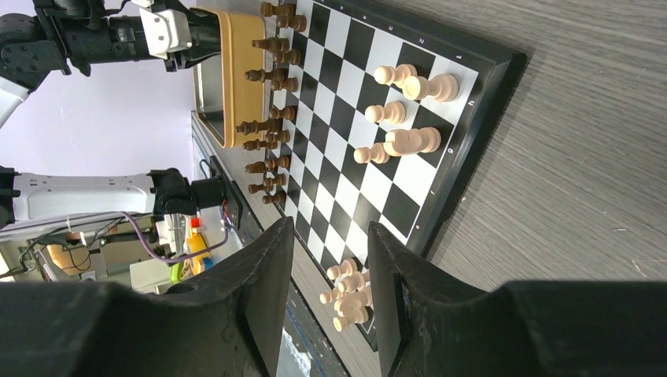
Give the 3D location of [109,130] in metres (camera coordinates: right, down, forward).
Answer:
(-0.565, -0.147, 0.844)

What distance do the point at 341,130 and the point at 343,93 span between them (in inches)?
1.27

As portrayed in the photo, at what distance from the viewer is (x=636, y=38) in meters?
0.143

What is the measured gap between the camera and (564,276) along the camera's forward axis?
0.183m

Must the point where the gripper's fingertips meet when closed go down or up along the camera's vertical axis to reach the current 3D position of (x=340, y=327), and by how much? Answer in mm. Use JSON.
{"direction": "down", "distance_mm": 109}

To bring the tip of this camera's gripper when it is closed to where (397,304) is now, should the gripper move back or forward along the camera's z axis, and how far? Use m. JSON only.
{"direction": "back", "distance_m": 0.075}

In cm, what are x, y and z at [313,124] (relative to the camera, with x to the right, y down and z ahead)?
(-2.3, -6.7, 34.9)

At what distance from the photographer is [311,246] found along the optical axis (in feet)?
1.318

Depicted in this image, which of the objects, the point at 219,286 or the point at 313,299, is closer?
the point at 219,286

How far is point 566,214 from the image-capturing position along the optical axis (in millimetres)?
177

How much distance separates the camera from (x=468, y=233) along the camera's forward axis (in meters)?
0.231

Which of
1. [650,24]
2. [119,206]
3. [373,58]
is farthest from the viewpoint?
[119,206]

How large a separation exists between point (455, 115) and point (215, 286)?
17.6cm

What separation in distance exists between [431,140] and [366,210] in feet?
0.334

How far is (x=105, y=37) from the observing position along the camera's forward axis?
1.429ft

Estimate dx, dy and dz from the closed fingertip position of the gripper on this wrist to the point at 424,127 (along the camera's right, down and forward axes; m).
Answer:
(0.062, -0.058, 0.077)

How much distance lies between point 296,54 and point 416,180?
192 millimetres

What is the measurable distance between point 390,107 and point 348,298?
164 millimetres

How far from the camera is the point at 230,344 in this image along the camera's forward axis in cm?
6.2

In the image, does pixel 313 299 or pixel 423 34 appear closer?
pixel 423 34

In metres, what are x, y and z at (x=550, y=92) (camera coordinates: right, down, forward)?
(0.111, -0.050, 0.173)

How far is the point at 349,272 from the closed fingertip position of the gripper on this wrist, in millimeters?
184

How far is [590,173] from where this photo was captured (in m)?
0.165

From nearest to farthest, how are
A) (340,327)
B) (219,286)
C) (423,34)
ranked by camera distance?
1. (219,286)
2. (423,34)
3. (340,327)

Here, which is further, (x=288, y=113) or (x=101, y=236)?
(x=101, y=236)

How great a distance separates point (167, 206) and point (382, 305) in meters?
0.640

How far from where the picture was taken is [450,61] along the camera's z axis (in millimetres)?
201
